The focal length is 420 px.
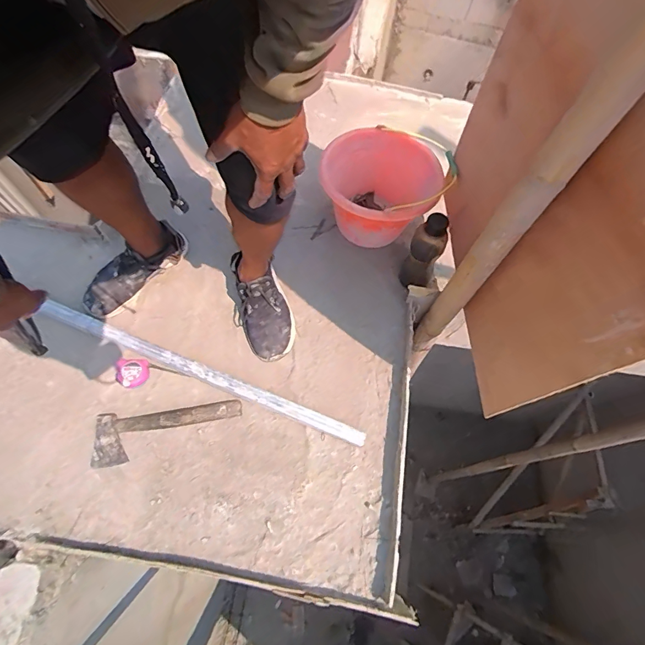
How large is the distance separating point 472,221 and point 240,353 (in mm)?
642

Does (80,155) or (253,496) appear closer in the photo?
(80,155)

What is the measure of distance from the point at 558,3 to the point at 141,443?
1083mm

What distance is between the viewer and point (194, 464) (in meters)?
0.904

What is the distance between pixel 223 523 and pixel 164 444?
0.210m

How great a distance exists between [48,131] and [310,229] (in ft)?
2.059

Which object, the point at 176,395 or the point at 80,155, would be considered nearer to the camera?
the point at 80,155

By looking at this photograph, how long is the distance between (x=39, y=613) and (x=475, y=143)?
133.3 cm

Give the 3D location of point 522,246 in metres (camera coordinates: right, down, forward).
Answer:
(0.347, -0.131, 0.730)

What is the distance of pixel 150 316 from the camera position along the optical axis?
1.044 m

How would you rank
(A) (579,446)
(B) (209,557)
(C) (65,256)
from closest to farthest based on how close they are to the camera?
(B) (209,557)
(C) (65,256)
(A) (579,446)

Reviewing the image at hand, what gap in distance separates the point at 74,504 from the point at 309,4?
0.949m

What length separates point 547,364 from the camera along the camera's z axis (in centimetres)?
70.7

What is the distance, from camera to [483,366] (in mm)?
912

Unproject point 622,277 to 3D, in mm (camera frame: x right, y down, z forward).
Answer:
(373, -56, 523)

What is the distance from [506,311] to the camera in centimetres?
81.0

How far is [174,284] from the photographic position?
3.561 ft

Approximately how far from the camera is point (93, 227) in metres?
1.133

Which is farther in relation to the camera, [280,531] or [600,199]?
[280,531]

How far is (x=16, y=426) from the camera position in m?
0.941

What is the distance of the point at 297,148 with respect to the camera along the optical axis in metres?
0.558

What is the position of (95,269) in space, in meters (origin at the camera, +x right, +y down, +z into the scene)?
(-0.586, -0.137, 1.086)

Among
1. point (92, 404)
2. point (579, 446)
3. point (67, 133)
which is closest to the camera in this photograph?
point (67, 133)
